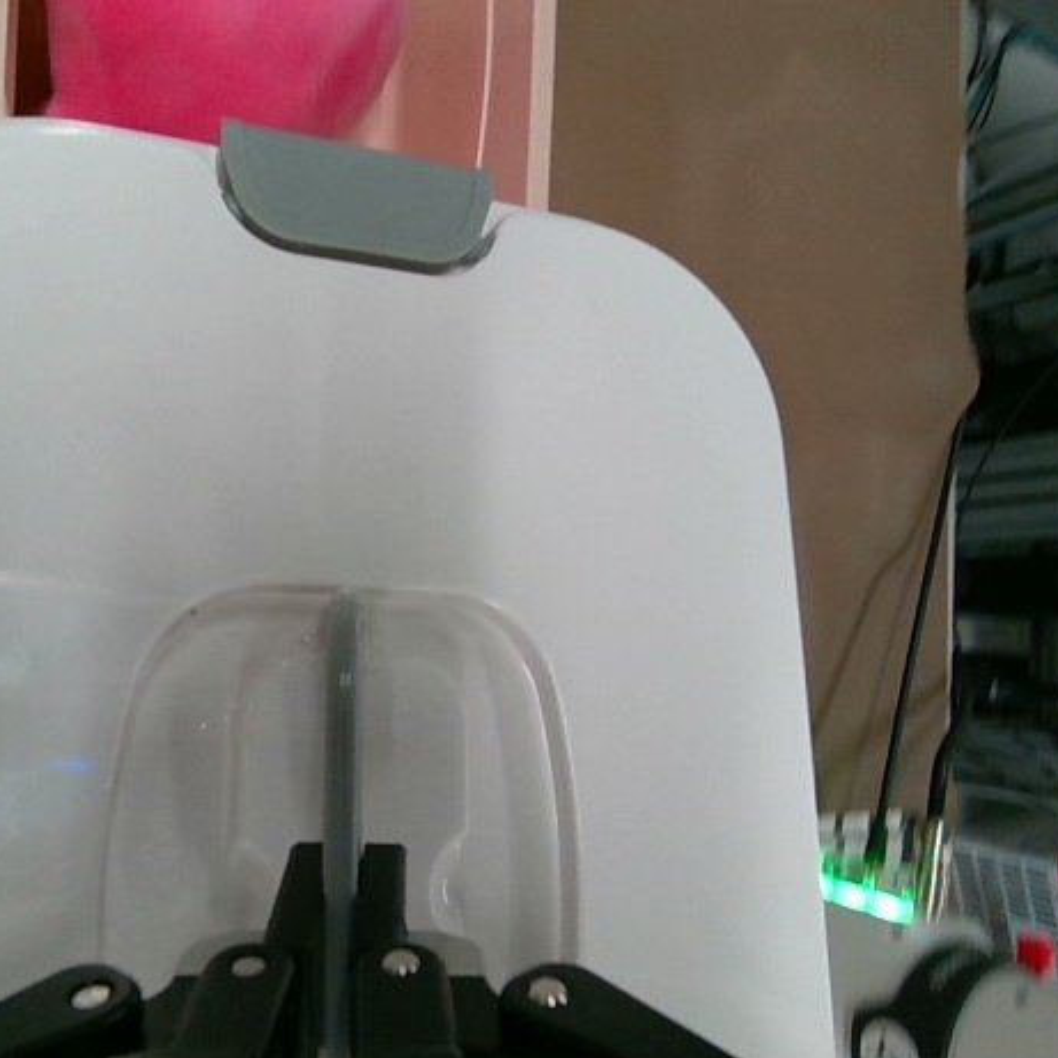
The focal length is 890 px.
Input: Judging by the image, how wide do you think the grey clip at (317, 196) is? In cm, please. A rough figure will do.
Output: about 3 cm
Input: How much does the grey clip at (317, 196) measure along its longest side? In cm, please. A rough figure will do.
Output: about 6 cm
